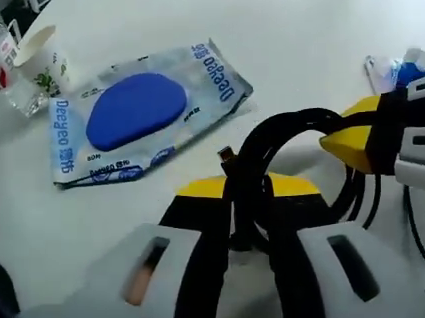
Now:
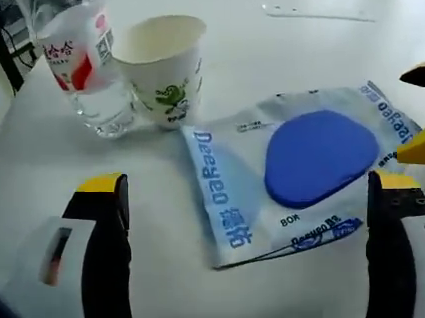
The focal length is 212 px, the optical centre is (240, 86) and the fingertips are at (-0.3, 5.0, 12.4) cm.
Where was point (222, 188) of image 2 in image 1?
[66, 135]
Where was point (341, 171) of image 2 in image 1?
[138, 122]
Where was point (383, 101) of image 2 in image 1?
[212, 56]
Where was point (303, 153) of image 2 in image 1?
[114, 109]
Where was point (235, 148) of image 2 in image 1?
[79, 109]
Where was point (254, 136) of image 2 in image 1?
[91, 99]
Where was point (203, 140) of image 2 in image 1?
[62, 105]
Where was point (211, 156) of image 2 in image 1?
[64, 115]
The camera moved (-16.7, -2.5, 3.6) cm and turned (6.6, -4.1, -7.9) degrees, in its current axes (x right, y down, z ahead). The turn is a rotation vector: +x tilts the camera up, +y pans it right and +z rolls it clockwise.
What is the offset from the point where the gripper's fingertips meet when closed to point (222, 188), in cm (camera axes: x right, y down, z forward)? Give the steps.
Same point in image 1: (66, 135)
Lens distortion: too large to triangulate
Estimated depth ≈ 13.5 cm
Right of the camera ≈ -1.3 cm
Down from the camera ≈ 7.1 cm
Offset = (right, down, depth) - fingertips = (-1.3, 7.1, 13.5) - (-0.3, 5.0, 12.4) = (-1.0, 2.1, 1.1) cm
Between the fingers? no
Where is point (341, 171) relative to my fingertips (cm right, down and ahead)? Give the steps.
Same point in image 1: (138, 122)
Lens distortion: too large to triangulate
Estimated depth ≈ 14.4 cm
Right of the camera ≈ 7.9 cm
Down from the camera ≈ 6.6 cm
Offset = (right, down, depth) - fingertips = (7.9, 6.6, 14.4) - (-0.3, 5.0, 12.4) = (8.2, 1.6, 2.0) cm
Between the fingers? no
